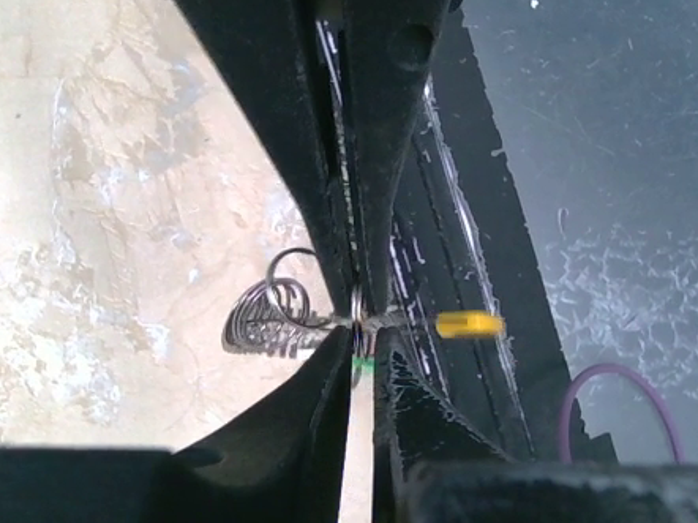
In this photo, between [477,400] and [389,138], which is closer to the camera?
[389,138]

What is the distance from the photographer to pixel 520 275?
0.469 meters

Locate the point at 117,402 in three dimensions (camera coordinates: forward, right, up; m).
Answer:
(0.418, -0.151, -0.092)

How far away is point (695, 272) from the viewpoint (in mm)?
498

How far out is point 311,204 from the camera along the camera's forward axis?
12.9 cm

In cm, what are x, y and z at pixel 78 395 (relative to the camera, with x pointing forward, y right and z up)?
(41.4, -17.5, -8.7)

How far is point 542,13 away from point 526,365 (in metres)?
0.288

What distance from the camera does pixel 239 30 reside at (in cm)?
9.9

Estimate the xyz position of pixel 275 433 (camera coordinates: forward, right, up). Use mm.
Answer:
(85, -10, -23)

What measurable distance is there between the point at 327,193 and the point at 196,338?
32.5 cm

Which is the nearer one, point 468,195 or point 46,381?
point 46,381

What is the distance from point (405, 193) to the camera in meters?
0.463

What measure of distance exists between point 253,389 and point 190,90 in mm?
215

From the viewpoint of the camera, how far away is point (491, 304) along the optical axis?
0.464m

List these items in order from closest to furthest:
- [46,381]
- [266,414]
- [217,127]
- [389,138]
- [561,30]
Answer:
[266,414] < [389,138] < [46,381] < [217,127] < [561,30]

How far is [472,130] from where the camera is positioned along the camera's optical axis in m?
0.472

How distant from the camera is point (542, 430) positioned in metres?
0.463

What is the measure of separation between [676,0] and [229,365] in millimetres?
489

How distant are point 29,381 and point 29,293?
0.056m

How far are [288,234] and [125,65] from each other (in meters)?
0.163

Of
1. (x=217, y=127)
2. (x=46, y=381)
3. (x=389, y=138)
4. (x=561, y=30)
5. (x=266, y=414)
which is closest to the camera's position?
(x=266, y=414)

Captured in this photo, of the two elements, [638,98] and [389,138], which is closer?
[389,138]

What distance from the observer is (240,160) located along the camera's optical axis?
0.446 metres
